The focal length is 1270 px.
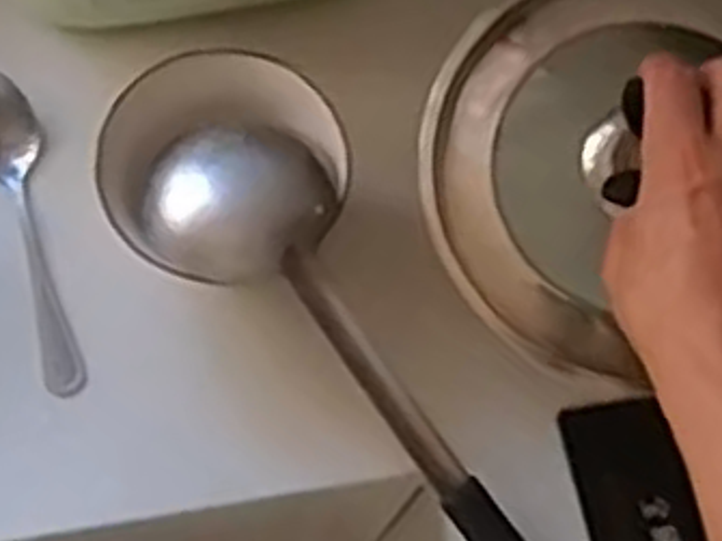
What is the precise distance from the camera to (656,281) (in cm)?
48.1

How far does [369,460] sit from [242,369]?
7.7 centimetres

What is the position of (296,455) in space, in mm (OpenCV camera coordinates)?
(-33, 91, 636)

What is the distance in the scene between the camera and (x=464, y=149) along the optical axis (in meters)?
0.625

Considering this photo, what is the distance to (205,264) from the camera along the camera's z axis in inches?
23.94

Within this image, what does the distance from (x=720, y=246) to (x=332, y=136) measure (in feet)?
0.677

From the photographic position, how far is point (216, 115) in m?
0.616

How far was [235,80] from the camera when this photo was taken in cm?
61.3

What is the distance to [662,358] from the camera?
0.464 metres

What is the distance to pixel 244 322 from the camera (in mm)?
647

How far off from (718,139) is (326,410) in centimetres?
24.1

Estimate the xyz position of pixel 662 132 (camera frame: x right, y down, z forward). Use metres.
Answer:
(0.118, -0.055, 0.508)

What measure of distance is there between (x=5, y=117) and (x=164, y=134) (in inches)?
3.77

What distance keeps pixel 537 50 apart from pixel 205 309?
0.209 m

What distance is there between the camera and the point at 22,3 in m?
0.684

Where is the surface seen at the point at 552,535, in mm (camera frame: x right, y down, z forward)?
(90, 125, 624)

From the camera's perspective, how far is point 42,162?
2.200 feet

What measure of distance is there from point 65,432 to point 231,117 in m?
0.176
